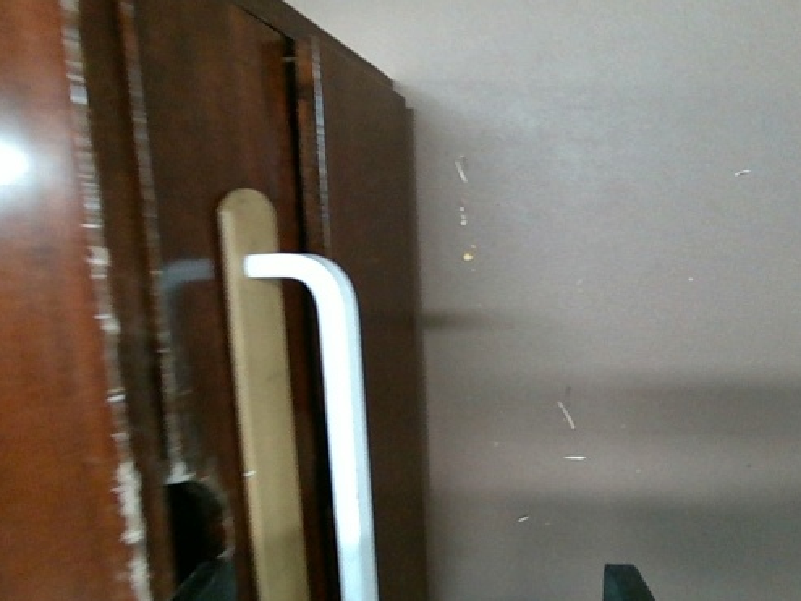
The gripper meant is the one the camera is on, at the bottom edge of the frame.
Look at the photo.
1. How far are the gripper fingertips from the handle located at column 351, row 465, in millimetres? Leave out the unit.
45
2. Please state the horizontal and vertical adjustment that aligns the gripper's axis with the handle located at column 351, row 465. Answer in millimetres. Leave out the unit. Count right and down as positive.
-23, -21
